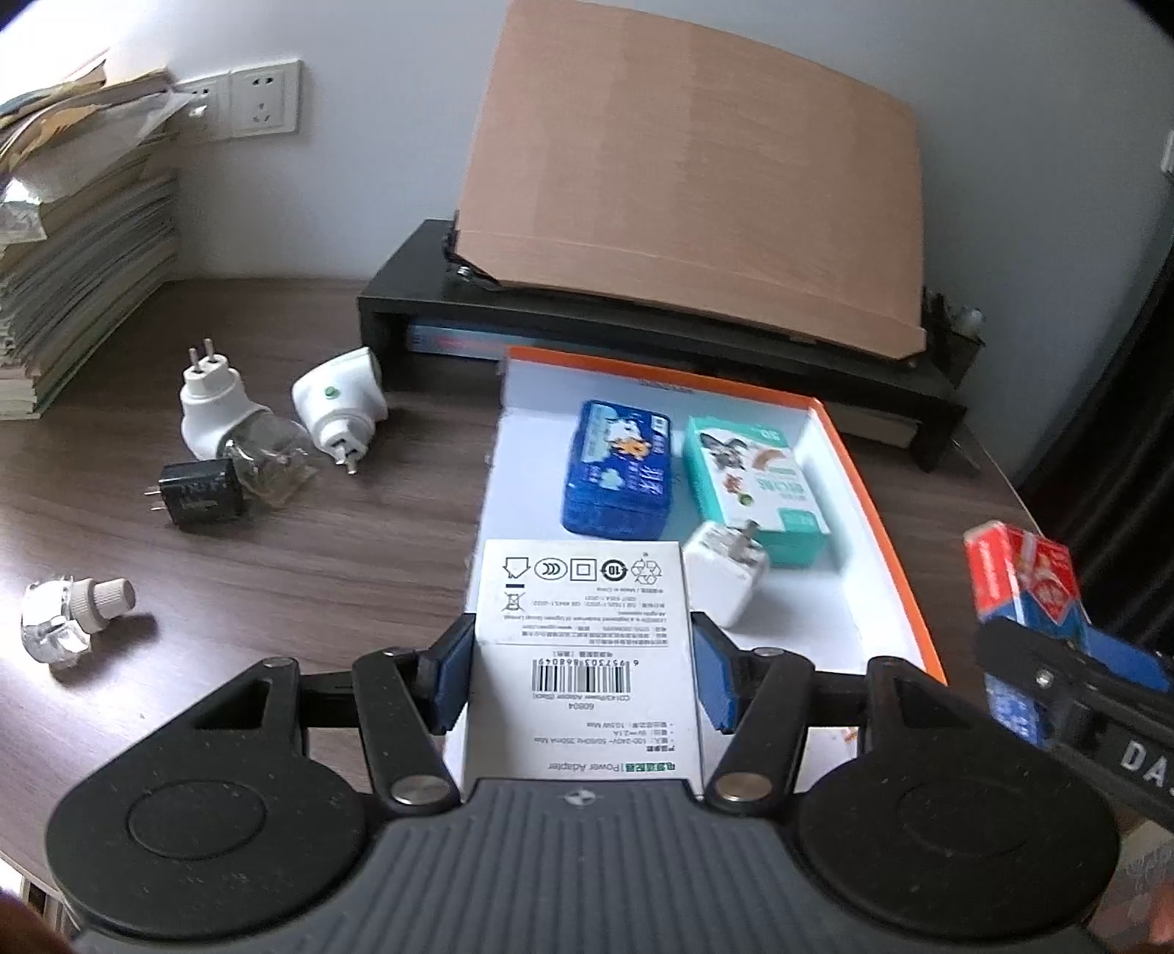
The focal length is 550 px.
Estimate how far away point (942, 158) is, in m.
0.41
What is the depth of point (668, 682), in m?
0.13
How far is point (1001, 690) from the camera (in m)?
0.13
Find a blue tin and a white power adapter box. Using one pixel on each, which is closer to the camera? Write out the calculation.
Blue tin: pixel (621, 478), depth ≈ 29.9 cm
White power adapter box: pixel (584, 646), depth ≈ 13.5 cm
Compare the depths: 13.5 < 29.9
Answer: white power adapter box
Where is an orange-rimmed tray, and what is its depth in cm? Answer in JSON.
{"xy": [867, 511], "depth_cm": 30.0}
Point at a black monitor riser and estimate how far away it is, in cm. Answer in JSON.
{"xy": [661, 331], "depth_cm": 34.8}
